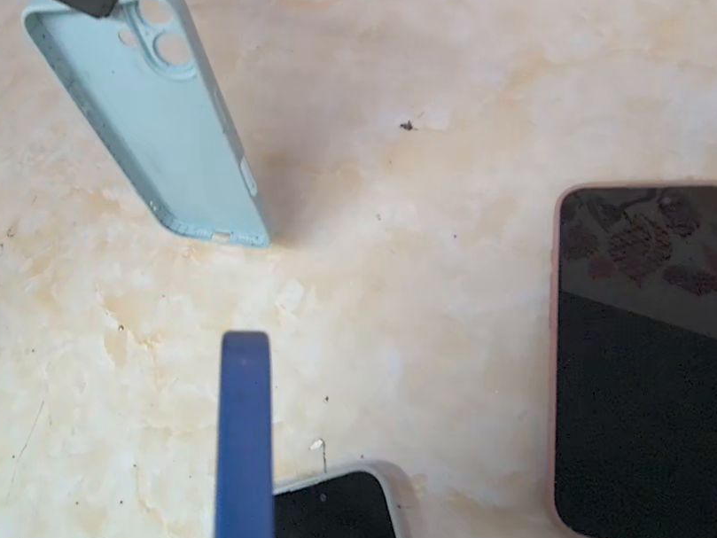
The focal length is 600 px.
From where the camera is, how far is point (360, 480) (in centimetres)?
26.8

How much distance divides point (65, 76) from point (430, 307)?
0.20 m

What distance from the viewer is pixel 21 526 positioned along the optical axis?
0.995ft

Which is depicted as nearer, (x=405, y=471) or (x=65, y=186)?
(x=405, y=471)

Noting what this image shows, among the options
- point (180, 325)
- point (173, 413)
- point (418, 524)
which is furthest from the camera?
point (180, 325)

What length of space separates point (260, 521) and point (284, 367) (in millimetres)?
240

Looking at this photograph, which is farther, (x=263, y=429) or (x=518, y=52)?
(x=518, y=52)

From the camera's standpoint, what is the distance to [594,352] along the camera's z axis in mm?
273

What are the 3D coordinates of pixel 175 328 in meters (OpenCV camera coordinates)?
(-0.110, 0.032, 0.337)

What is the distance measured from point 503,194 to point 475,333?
74 mm

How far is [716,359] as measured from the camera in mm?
263

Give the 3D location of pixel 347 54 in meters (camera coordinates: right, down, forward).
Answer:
(-0.011, -0.135, 0.401)

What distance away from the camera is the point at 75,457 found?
31.5 cm

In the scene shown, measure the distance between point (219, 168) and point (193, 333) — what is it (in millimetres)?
104

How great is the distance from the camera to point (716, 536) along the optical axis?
9.36 inches

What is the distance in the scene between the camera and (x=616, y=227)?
29.6cm

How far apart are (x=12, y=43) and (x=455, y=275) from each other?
0.48 meters

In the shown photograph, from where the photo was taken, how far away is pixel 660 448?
9.97 inches

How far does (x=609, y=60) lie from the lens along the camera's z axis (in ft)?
1.15

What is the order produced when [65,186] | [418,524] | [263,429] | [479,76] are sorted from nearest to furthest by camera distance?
[263,429] → [418,524] → [479,76] → [65,186]

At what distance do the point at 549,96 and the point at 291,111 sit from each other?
0.15m

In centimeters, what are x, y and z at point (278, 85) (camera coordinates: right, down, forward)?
(-5.8, -11.8, 40.4)
